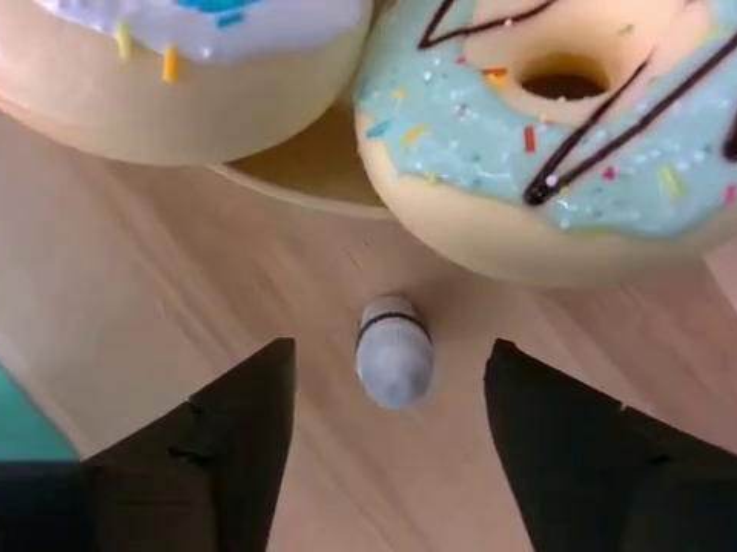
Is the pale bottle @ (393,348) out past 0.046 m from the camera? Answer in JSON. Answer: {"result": true}
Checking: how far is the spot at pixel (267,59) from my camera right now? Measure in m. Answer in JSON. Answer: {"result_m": 0.078}
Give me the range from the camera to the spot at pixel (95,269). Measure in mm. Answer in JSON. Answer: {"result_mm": 140}
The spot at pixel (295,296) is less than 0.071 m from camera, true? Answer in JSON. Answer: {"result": false}
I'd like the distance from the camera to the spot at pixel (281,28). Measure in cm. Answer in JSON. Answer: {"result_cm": 7.9}
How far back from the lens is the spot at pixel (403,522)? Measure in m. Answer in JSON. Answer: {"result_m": 0.149}
